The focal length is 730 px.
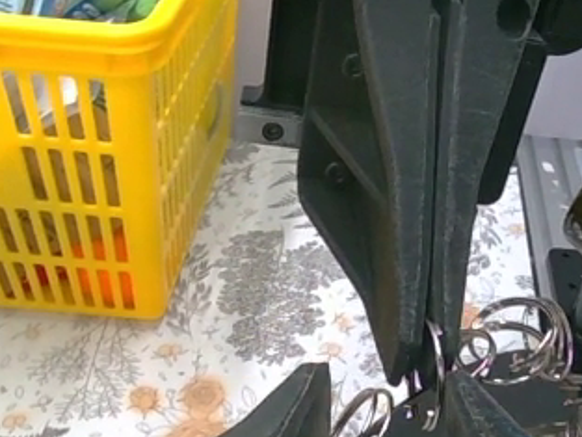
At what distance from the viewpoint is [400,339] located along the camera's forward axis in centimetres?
14.3

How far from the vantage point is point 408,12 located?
155 mm

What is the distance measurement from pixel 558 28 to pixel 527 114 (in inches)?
3.79

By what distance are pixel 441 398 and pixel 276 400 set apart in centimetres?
3.4

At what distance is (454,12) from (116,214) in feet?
1.150

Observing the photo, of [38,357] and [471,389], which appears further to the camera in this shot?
[38,357]

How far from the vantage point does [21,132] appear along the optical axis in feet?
1.461

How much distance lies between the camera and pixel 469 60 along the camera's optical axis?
153 millimetres

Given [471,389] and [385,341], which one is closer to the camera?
[471,389]

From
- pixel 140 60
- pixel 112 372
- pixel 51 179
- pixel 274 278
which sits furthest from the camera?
pixel 274 278

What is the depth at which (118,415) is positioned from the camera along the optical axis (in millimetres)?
488

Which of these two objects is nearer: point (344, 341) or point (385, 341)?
point (385, 341)

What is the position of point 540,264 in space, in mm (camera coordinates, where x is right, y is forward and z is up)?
(215, 608, -39)

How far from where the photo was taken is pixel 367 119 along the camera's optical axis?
0.583 feet

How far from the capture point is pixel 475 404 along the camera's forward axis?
0.114 m

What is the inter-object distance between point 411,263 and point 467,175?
22 millimetres

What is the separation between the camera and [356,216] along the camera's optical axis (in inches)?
7.36

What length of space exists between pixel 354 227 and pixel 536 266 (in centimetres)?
46.5

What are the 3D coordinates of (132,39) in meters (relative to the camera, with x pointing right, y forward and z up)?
(-0.076, 0.383, 0.087)

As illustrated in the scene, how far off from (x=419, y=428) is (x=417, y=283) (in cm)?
3.0

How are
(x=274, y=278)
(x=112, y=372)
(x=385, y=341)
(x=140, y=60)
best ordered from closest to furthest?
1. (x=385, y=341)
2. (x=140, y=60)
3. (x=112, y=372)
4. (x=274, y=278)

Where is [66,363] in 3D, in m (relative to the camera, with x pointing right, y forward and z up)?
(-0.155, 0.525, -0.102)

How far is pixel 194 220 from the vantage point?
0.613 meters
